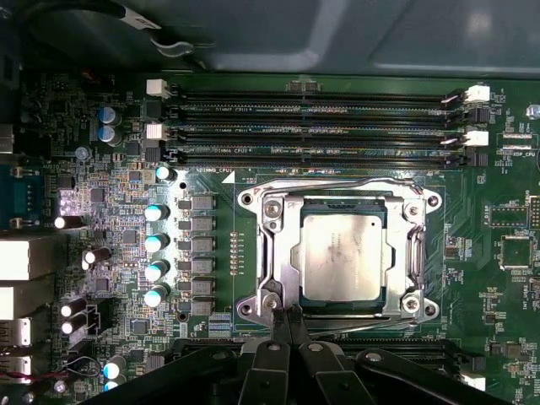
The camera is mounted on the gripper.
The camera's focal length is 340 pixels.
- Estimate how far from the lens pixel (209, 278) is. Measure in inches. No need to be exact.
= 7
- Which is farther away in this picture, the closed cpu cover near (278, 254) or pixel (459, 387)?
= closed cpu cover near (278, 254)
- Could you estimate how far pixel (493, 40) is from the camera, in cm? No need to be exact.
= 13
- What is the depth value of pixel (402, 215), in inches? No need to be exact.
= 6
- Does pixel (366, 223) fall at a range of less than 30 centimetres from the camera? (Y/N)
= Y
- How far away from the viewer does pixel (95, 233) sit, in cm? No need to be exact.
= 17
